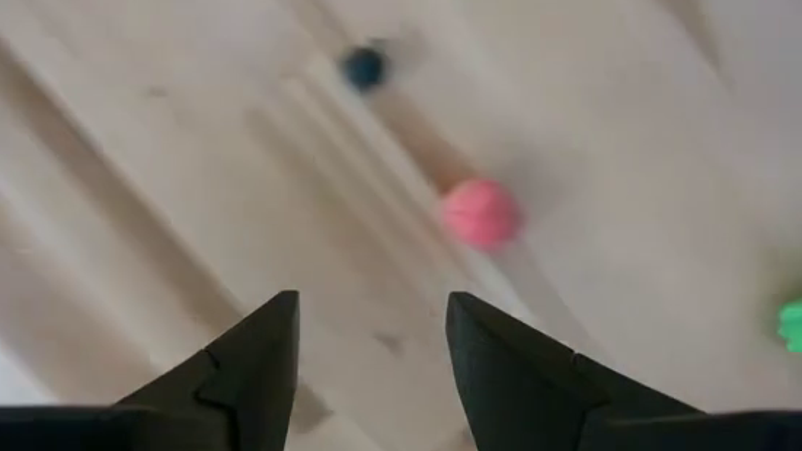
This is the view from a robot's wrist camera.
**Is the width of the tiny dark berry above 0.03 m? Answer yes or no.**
no

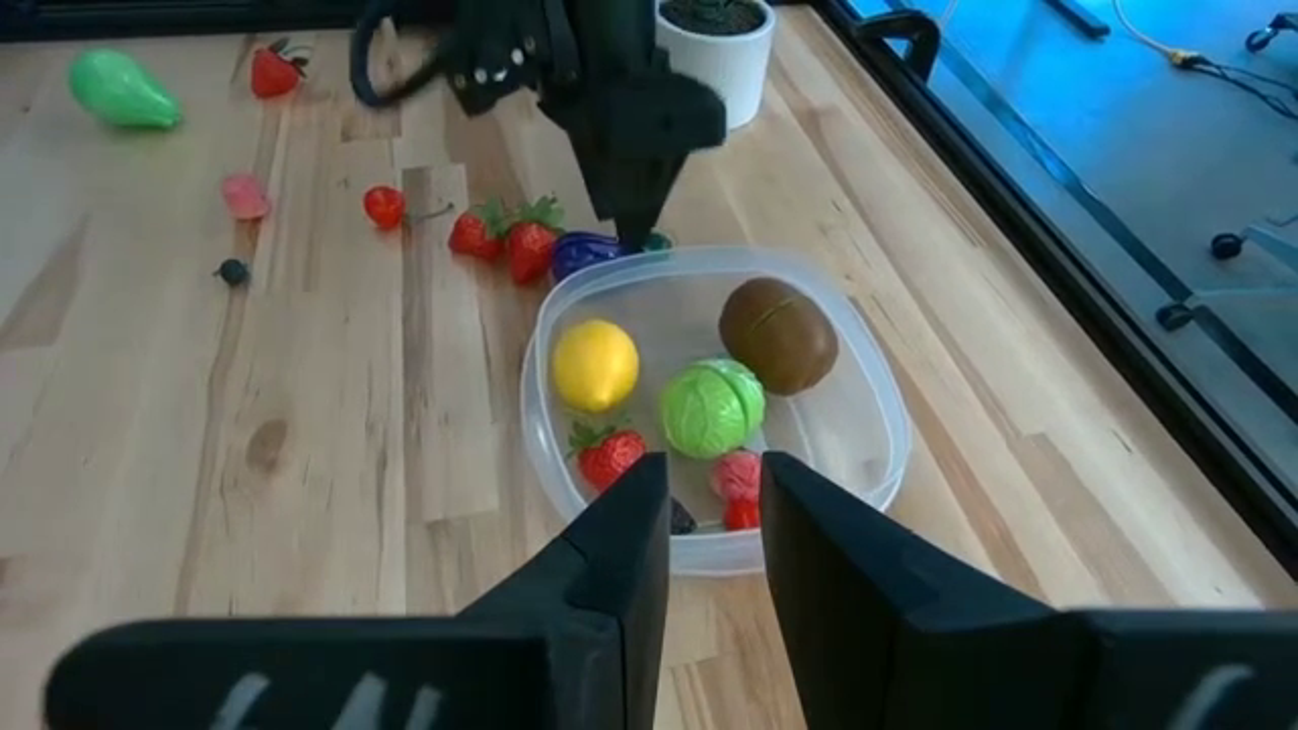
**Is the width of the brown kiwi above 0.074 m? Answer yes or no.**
no

